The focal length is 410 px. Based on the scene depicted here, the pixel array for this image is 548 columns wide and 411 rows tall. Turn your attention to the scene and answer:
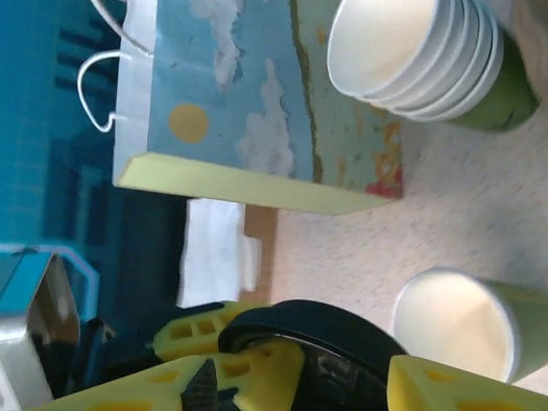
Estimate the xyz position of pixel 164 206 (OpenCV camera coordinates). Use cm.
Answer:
(-21.7, 0.2, 82.2)

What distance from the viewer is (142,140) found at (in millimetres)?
306

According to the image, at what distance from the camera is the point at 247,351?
0.164 m

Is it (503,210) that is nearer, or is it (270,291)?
(503,210)

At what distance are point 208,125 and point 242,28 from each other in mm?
95

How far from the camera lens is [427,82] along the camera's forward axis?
24.5cm

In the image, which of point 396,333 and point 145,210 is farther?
point 145,210

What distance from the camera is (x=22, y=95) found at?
2.319ft

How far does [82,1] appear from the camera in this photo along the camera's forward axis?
0.766 m

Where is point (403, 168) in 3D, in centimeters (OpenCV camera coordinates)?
(14.0, -4.0, 43.8)

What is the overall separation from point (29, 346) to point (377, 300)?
0.375 m

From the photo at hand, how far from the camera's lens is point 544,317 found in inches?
10.66

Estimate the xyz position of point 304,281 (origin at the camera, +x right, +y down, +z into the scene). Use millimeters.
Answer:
(42, 104, 559)

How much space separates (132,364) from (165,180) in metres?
0.219

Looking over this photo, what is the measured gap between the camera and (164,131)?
30.1 centimetres

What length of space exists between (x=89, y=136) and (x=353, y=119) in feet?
1.765

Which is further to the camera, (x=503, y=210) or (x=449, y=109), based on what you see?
(x=503, y=210)

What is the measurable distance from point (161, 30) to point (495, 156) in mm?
296

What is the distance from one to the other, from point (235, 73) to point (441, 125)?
21.1 centimetres

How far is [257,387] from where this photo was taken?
151 mm

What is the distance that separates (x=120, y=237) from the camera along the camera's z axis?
773 mm

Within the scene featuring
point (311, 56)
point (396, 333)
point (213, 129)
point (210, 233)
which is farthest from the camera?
point (210, 233)

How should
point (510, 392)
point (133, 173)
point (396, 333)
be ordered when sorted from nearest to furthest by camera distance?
point (510, 392)
point (396, 333)
point (133, 173)
